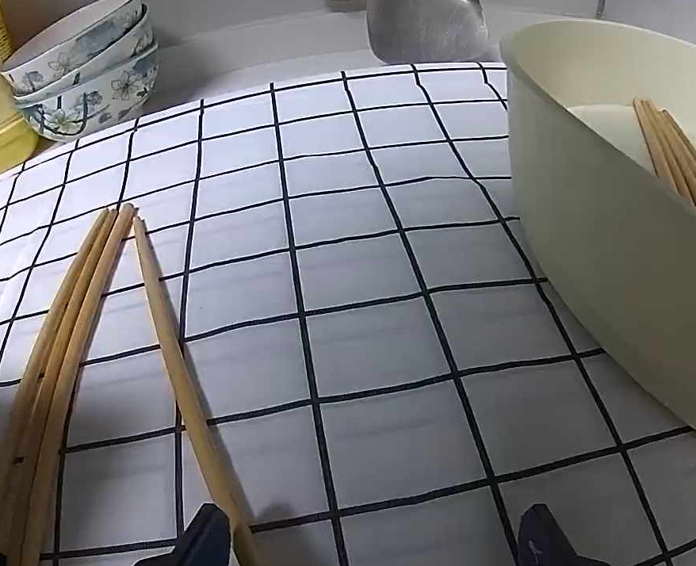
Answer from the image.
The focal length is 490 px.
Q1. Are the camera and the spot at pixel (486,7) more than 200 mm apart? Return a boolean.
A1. True

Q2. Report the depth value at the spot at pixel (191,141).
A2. 285 mm.

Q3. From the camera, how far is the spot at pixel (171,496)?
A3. 132 mm.

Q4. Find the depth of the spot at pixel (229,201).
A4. 241 mm.

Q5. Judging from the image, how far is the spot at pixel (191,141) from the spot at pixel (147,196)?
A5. 51 mm.

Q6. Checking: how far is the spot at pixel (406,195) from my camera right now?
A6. 233 mm.

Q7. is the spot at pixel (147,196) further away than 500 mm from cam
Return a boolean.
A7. False

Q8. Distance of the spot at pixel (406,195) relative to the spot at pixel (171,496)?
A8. 168 mm.

